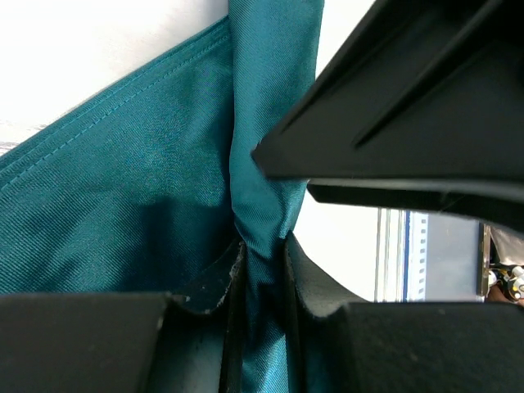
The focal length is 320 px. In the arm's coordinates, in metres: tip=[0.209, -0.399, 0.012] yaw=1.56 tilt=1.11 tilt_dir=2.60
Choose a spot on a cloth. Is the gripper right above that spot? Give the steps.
Cloth: pixel (129, 192)
Where the gripper would land: (262, 238)
Offset right in the picture ≈ -0.059 m
Offset up in the picture ≈ 0.020 m
Picture right, in the arm's axes = (cos(yaw), sin(yaw)) = (cos(1.56), sin(1.56)) = (0.011, 1.000)
Picture up, in the arm's axes = (-sin(yaw), cos(yaw)) = (-1.000, 0.011)
Move = offset right × picture right + offset up × picture up = -0.059 × (0.011, 1.000) + 0.020 × (-1.000, 0.011) = (-0.021, -0.059) m
Target = tip + move = (0.209, -0.399) + (-0.021, -0.059) = (0.188, -0.458) m
Length of the move = √((-0.021)² + (-0.059)²) = 0.063 m
Lined up (within 0.02 m)? 0.063 ≥ 0.02, so no
